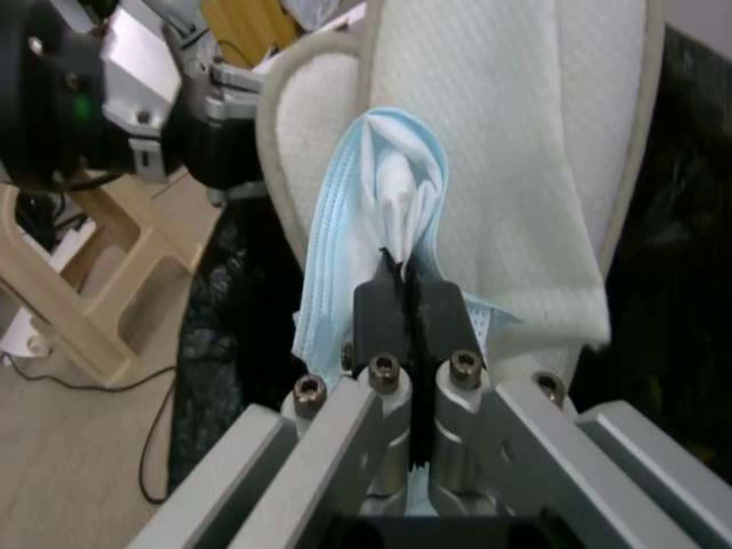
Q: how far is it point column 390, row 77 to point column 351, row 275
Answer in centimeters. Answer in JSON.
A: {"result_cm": 6.3}
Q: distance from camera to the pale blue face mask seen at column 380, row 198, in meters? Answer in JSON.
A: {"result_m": 0.128}
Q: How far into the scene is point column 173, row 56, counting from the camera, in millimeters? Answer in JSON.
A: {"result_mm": 185}
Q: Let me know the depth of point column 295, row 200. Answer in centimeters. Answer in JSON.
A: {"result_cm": 18.1}
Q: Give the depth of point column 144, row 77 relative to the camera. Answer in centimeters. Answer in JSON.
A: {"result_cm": 17.6}
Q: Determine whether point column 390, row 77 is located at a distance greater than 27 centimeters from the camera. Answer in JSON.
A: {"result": false}
